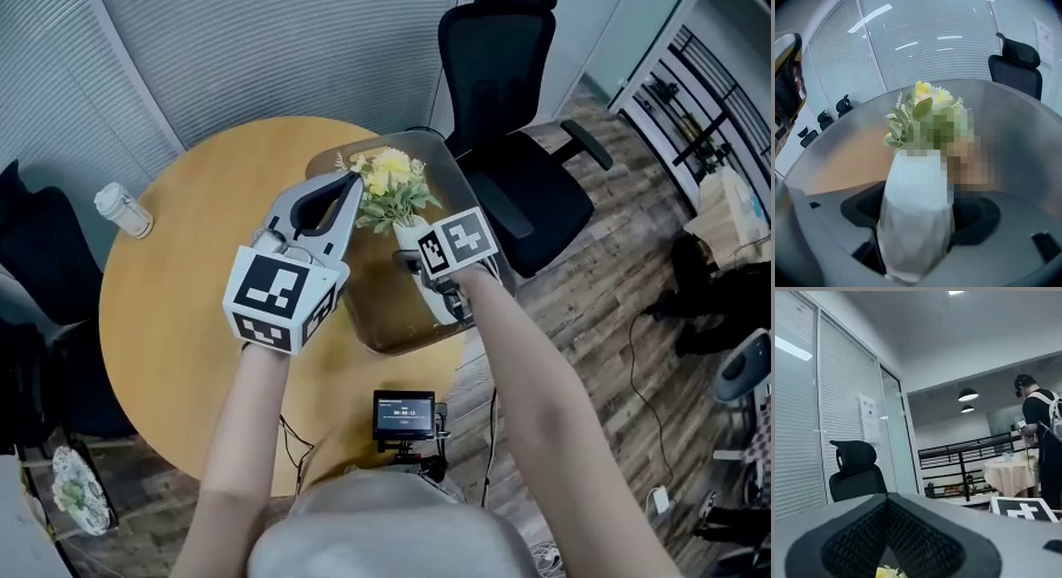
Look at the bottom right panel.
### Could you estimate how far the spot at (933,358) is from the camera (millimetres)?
3039 mm

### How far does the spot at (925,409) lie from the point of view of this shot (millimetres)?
5955 mm

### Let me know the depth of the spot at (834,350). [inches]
49.3 in

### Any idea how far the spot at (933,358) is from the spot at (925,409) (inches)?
116.6 in

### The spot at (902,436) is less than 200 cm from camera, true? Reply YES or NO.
NO

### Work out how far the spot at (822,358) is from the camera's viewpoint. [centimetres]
109.0 cm

